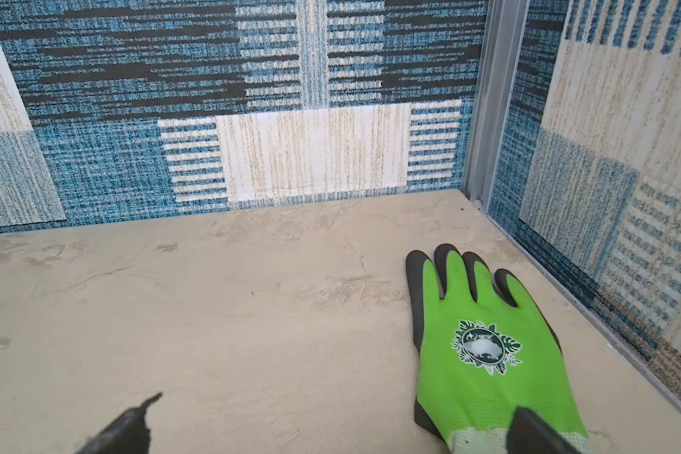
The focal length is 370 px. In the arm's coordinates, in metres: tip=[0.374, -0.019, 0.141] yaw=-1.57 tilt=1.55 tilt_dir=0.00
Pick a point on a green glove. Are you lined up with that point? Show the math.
Green glove: at (484, 355)
Going straight down, the gripper lands: below the image
Error right in the image: about 0.105 m
Error up in the image: about 0.122 m
Image right, in the arm's axes = (cos(yaw), sin(yaw)) = (cos(-1.57), sin(-1.57)) = (0.001, -1.000)
Image up, in the arm's axes = (-sin(yaw), cos(yaw)) = (1.000, 0.001)
Move = error right * image right + error up * image up = 0.105 * (0.001, -1.000) + 0.122 * (1.000, 0.001) = (0.122, -0.105) m
Target = tip + move = (0.374, -0.019) + (0.122, -0.105) = (0.496, -0.124) m
Length of the move = sqrt(0.122^2 + (-0.105)^2) = 0.161 m
Lined up (within 0.02 m)? 0.161 >= 0.02, so no
